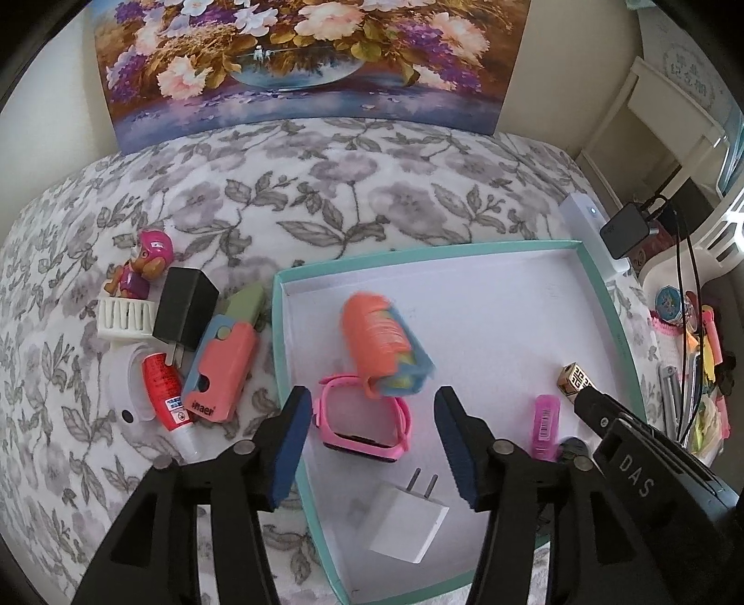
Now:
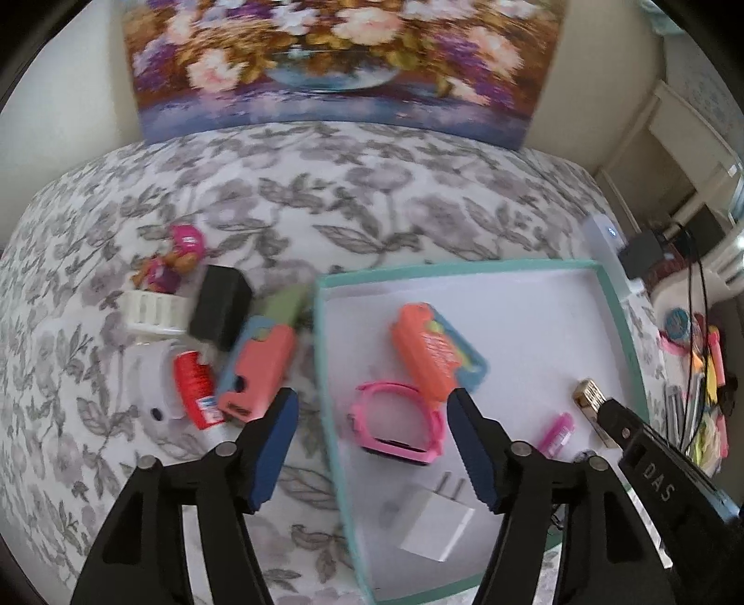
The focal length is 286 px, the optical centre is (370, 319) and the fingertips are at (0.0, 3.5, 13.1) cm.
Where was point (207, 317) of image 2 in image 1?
[170, 319]
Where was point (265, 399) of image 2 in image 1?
[226, 397]
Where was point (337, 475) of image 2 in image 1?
[301, 473]
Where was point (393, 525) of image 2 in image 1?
[362, 525]
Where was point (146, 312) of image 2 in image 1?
[116, 317]
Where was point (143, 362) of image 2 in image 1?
[114, 366]
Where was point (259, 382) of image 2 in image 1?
[220, 381]
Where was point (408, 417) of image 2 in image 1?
[374, 411]
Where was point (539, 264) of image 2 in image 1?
[513, 246]
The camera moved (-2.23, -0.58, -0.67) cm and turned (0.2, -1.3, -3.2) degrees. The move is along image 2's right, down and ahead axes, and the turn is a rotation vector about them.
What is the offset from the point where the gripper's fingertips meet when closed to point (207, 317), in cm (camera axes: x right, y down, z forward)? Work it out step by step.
Match in image 1: (170, 319)
Lens distortion: too large to triangulate
Depth by eye ≈ 16.6 cm
Right of the camera ≈ -10.7 cm
Down from the camera ≈ -0.2 cm
Offset = (right, down, depth) - fingertips = (-10.7, -0.2, 16.6) - (0.0, 3.5, 13.1) = (-10.7, -3.7, 3.5) cm
Between the fingers? no
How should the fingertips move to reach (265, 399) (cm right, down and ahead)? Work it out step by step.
Match in image 1: (226, 397)
Lens distortion: too large to triangulate
Depth by eye ≈ 16.9 cm
Right of the camera ≈ -6.7 cm
Down from the camera ≈ 5.1 cm
Offset = (right, down, depth) - fingertips = (-6.7, 5.1, 16.9) - (0.0, 3.5, 13.1) = (-6.7, 1.6, 3.8) cm
Between the fingers? no
